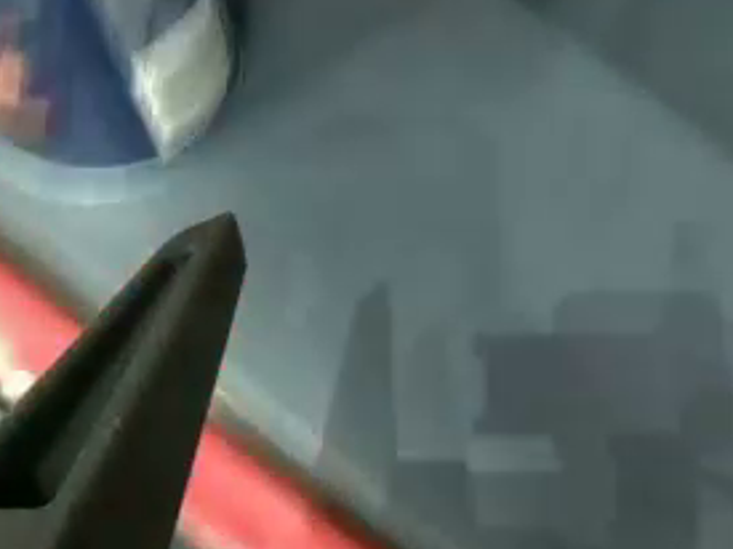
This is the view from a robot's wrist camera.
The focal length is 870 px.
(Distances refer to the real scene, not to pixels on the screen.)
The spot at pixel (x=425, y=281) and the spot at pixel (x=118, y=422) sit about 6.7 in from each other.
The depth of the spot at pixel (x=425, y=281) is 10.0 in.
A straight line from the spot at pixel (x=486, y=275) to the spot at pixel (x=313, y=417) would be 2.5 in long.
